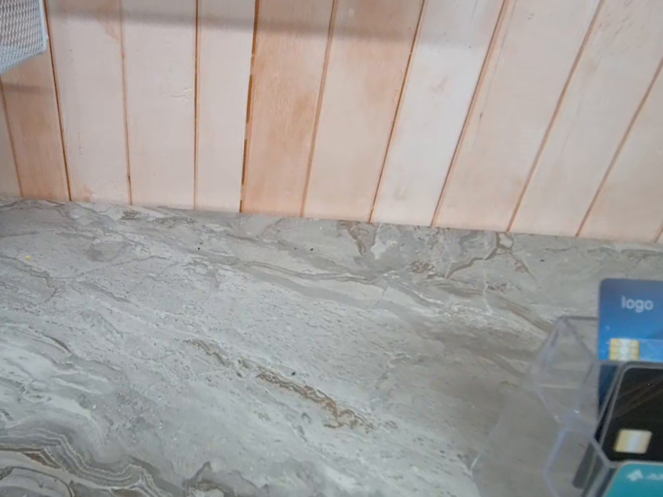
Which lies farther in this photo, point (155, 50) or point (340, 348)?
point (155, 50)

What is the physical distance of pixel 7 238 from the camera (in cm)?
34.1

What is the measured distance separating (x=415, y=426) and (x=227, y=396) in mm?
108

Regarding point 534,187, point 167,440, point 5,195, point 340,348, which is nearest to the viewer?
point 167,440

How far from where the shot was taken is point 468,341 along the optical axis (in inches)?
13.89

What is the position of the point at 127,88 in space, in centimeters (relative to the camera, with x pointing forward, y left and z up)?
(41.8, 19.6, 14.5)

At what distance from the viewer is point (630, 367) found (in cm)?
20.0

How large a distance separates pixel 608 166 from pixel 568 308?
19.0 cm

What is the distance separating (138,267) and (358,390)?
19.0 cm

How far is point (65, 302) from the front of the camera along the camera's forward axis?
0.967 ft

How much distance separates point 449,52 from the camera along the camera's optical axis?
464 millimetres

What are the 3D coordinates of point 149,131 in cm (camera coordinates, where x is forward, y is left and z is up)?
(43.8, 18.3, 11.1)

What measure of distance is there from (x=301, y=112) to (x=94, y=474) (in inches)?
14.00

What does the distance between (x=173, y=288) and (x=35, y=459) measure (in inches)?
6.14

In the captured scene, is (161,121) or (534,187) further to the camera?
(534,187)

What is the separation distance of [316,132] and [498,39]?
0.542 ft

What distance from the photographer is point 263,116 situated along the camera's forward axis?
456 millimetres

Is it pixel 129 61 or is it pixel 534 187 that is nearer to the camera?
pixel 129 61

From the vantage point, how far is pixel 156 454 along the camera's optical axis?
219 mm

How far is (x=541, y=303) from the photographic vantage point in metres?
0.413

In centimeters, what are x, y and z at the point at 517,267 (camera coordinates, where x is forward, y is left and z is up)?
(45.3, -14.8, -1.8)

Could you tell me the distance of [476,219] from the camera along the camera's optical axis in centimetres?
54.4

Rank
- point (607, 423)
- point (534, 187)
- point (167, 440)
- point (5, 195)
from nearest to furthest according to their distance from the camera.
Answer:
point (607, 423)
point (167, 440)
point (5, 195)
point (534, 187)
